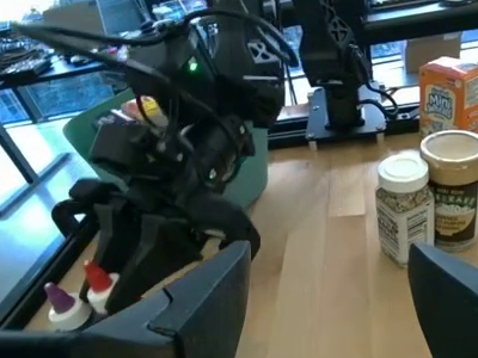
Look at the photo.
Query: Horizontally in the frame, is the white cap near (402, 170) to the right or left of the hand?
Result: right
Query: Hey, how would you shift the white cap near (402, 170) so it ends up where the small bottle near (404, 197) is? Use the camera's left/right, up/down and forward/back. [cm] Positive means right and down and forward.
Result: 0.2, 2.5, -0.1
